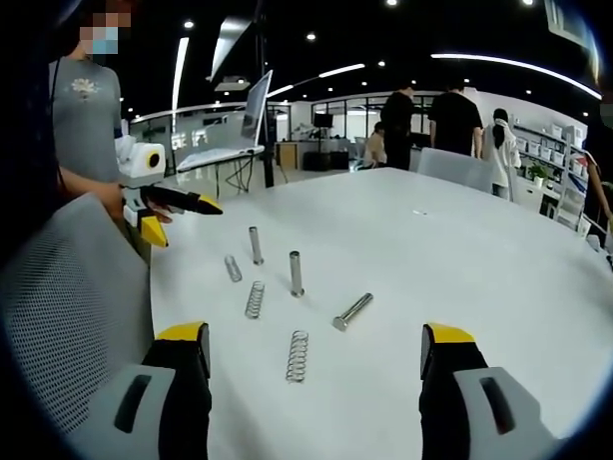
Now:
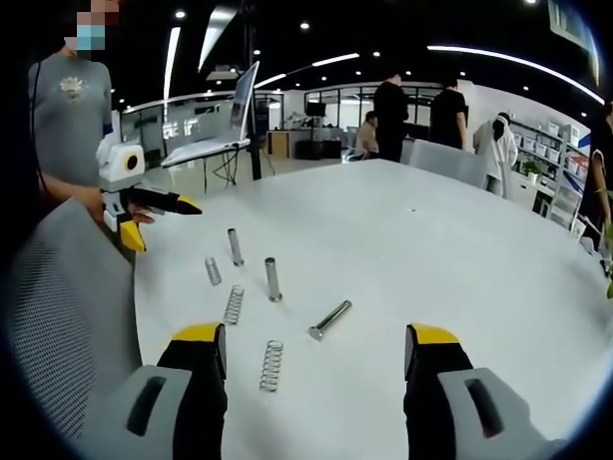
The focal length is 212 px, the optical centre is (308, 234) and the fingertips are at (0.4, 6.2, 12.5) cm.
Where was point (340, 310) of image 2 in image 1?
[362, 302]
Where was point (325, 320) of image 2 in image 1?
[349, 311]
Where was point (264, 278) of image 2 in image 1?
[286, 273]
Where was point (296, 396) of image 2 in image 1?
[319, 388]
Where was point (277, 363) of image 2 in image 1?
[303, 353]
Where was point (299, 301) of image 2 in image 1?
[321, 294]
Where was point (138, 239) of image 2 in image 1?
[160, 234]
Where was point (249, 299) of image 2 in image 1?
[270, 294]
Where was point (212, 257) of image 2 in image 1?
[231, 256]
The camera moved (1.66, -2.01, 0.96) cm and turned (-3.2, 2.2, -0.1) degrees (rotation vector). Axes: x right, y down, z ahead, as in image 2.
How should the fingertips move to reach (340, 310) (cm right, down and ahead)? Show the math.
Same point in image 1: (362, 302)
Lens distortion: small
With the camera's turn undone = (362, 302) rotated by (3.2, -2.2, 0.1) degrees = (353, 289)
Parallax in y = 289 - 310 = -21 px
Pixels from centre = 289 - 234 = 55 px
Depth = (focal length * move down - pixels from centre * move ahead) / parallax = (212 * (-2.01) - 55 * 0.96) / (-21) = (-426.12 - 52.8) / (-21) = -478.92 / (-21) = 22.8 cm
Right of the camera ≈ 3.6 cm
Down from the camera ≈ 8.6 cm
Offset = (right, down, depth) - fingertips = (3.6, 8.6, 22.8) - (0.4, 6.2, 12.5) = (3.2, 2.4, 10.3) cm
Between the fingers? no
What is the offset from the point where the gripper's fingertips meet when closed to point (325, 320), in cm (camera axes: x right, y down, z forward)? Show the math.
Same point in image 1: (349, 311)
Lens distortion: small
With the camera's turn undone = (349, 311) rotated by (3.2, -2.2, 0.1) degrees = (340, 297)
Parallax in y = 297 - 320 = -23 px
Pixels from centre = 297 - 234 = 63 px
Depth = (focal length * move down - pixels from centre * move ahead) / parallax = (212 * (-2.01) - 63 * 0.96) / (-23) = (-426.12 - 60.48) / (-23) = -486.6 / (-23) = 21.2 cm
Right of the camera ≈ 1.8 cm
Down from the camera ≈ 9.1 cm
Offset = (right, down, depth) - fingertips = (1.8, 9.1, 21.2) - (0.4, 6.2, 12.5) = (1.4, 2.9, 8.7) cm
Between the fingers? no
